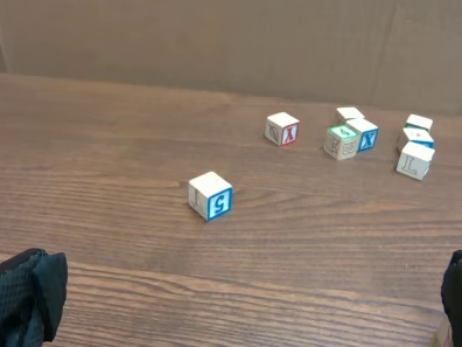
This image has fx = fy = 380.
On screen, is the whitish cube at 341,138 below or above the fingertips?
Above.
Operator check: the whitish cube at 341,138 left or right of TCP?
Right.
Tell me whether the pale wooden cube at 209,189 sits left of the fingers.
Yes.
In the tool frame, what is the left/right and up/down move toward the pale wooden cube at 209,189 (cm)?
Left 3 centimeters, down 13 centimeters.
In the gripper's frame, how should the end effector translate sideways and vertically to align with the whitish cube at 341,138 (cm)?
Right 12 centimeters, down 13 centimeters.
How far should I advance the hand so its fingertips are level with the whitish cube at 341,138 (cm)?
Approximately 34 centimeters.
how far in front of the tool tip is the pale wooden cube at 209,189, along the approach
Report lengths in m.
Approximately 0.22 meters.
